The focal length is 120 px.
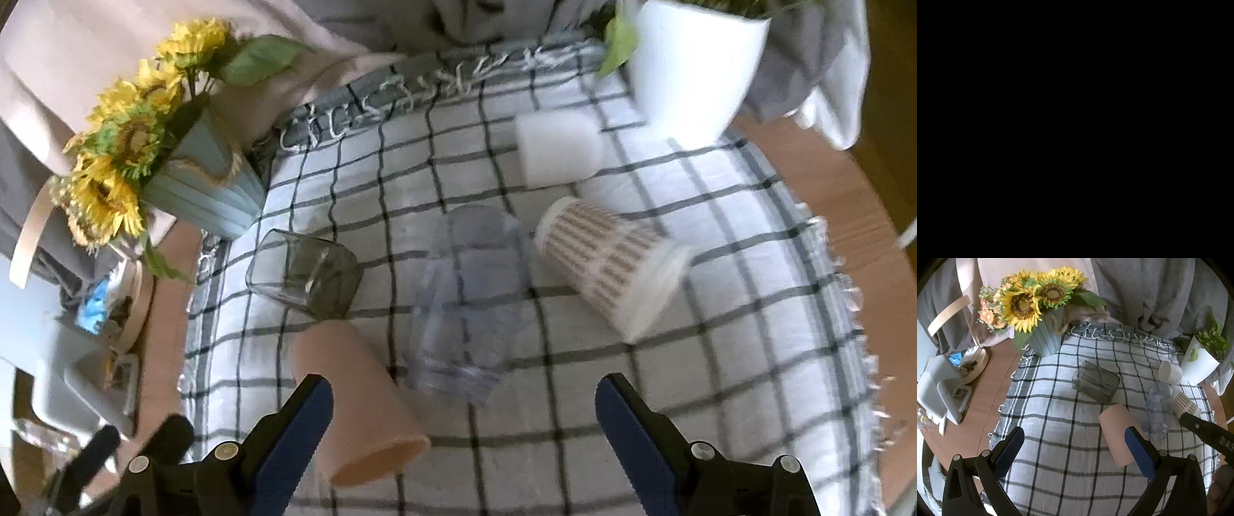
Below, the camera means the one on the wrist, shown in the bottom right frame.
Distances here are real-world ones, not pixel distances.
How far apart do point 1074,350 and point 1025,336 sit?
0.647 ft

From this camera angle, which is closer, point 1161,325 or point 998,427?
point 998,427

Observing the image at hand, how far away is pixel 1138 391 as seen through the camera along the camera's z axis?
29.6 cm

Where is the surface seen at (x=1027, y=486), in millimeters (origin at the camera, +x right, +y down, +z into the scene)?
(-97, 201, 173)

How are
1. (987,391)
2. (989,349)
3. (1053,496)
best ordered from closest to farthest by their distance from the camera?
(1053,496), (987,391), (989,349)

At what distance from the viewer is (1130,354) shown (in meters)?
0.382

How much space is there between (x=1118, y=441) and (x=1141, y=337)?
1.332 ft

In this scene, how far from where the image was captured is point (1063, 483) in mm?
182

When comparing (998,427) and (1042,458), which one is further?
(998,427)

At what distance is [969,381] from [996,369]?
0.125 m

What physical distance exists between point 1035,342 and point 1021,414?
201 mm

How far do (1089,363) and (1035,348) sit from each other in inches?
7.10

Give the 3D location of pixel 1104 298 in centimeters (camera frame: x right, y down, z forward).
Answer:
(11.0, -34.4, 37.8)

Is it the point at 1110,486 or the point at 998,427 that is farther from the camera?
the point at 998,427

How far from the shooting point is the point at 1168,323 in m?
0.299

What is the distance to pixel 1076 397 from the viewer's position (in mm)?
292

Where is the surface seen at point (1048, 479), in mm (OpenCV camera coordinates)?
(-52, 180, 187)

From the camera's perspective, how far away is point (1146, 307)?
0.313 m

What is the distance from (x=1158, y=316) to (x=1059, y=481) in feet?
1.863

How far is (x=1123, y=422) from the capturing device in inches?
7.64

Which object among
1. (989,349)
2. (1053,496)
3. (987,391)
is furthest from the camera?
(989,349)

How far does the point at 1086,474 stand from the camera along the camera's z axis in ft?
0.631

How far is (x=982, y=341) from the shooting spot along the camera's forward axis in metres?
0.442
